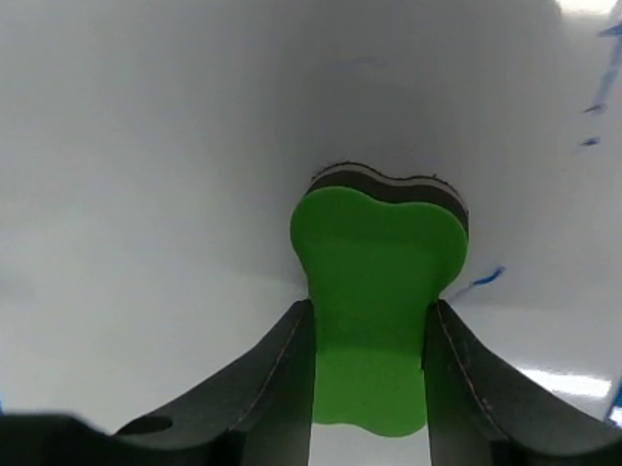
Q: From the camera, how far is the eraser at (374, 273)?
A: 13.7 centimeters
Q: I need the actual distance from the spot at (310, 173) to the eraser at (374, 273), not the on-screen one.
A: 3.1 centimeters
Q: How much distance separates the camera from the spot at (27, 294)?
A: 19.3 centimeters
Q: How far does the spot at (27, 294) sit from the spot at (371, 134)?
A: 12.5 centimeters
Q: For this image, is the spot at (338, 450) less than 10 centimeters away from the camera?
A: No
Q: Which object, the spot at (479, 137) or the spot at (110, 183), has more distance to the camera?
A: The spot at (110, 183)
